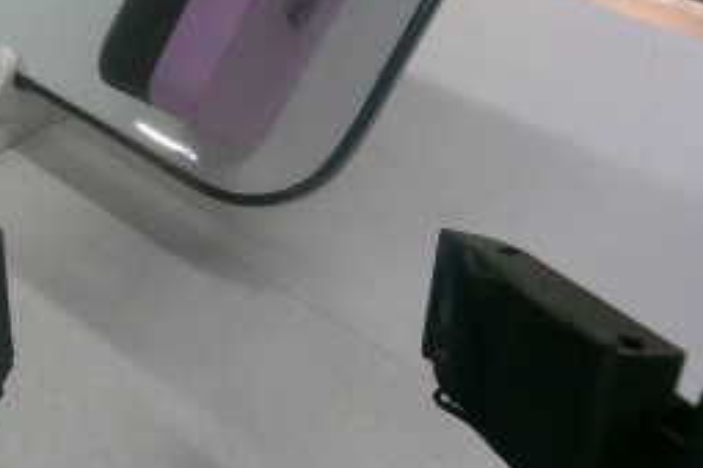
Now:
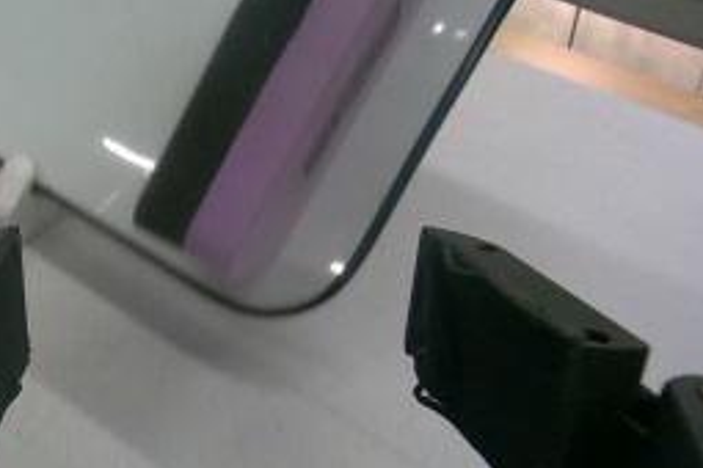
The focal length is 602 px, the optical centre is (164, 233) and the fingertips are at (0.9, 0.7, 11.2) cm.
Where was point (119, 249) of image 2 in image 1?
[109, 154]
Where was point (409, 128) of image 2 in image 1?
[400, 13]
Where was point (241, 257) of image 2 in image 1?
[212, 110]
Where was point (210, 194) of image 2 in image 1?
[177, 30]
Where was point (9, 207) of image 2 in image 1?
out of view
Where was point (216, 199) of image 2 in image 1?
[182, 36]
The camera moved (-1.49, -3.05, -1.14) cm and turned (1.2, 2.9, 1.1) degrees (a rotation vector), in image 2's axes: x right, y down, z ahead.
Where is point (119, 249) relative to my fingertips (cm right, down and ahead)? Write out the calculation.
Same point in image 1: (109, 154)
Lens distortion: small
Without the rotation = (109, 154) rotated by (-1.2, -2.9, -1.1) degrees = (77, 168)
Parallax in y = 168 - 249 = -81 px
Pixels from centre = 168 - 233 = -65 px
Depth = (focal length × move down - pixels from centre × move ahead) / parallax = (602 × (-3.05) - (-65) × (-1.14)) / (-81) = (-1836.1 - 74.1) / (-81) = -1910.2 / (-81) = 23.6 cm
Right of the camera = (x - centre x) × depth / focal length = (119 - 164) × 23.6 / 602 = -1.8 cm
Down from the camera = (y - centre y) × depth / focal length = (249 - 233) × 23.6 / 602 = 0.6 cm
From the fingertips = (right, down, depth) - fingertips = (-1.8, 0.6, 23.6) - (0.9, 0.7, 11.2) = (-2.7, -0.1, 12.4) cm
Between the fingers? no
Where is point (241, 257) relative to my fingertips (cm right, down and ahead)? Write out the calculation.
Same point in image 1: (212, 110)
Lens distortion: small
Without the rotation = (212, 110) rotated by (-1.2, -2.9, -1.1) degrees = (179, 123)
Parallax in y = 123 - 257 = -134 px
Pixels from centre = 123 - 233 = -110 px
Depth = (focal length × move down - pixels from centre × move ahead) / parallax = (602 × (-3.05) - (-110) × (-1.14)) / (-134) = (-1836.1 - 125.4) / (-134) = -1961.5 / (-134) = 14.6 cm
Right of the camera = (x - centre x) × depth / focal length = (241 - 164) × 14.6 / 602 = 1.9 cm
Down from the camera = (y - centre y) × depth / focal length = (257 - 233) × 14.6 / 602 = 0.6 cm
From the fingertips = (right, down, depth) - fingertips = (1.9, 0.6, 14.6) - (0.9, 0.7, 11.2) = (1.0, -0.1, 3.4) cm
Between the fingers? no
